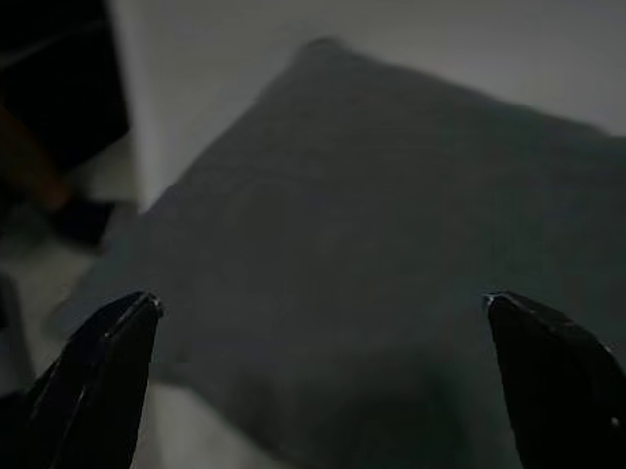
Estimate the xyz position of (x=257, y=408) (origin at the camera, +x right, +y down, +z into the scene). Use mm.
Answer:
(-26, 82, 261)

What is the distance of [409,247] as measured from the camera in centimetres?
27.7

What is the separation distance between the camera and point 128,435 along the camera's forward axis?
0.094 meters

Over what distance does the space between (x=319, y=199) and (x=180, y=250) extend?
0.258 ft

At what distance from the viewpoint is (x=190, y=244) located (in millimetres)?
297

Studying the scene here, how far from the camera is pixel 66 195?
0.979 m

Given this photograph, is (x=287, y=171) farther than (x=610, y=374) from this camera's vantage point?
Yes

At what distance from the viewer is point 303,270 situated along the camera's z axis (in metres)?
0.278

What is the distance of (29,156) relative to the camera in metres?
0.917

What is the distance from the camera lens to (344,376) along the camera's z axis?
0.837ft

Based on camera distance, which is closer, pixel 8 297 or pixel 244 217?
pixel 244 217

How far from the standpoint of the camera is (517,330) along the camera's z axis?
0.338 feet

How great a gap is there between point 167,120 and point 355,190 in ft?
0.456

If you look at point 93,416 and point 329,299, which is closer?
point 93,416

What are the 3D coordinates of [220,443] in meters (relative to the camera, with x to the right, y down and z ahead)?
(-0.045, 0.101, 0.267)

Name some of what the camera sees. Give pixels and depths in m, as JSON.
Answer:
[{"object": "pillow", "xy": [418, 282], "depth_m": 0.267}]

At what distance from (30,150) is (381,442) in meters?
0.872

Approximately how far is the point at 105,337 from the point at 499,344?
2.88 inches
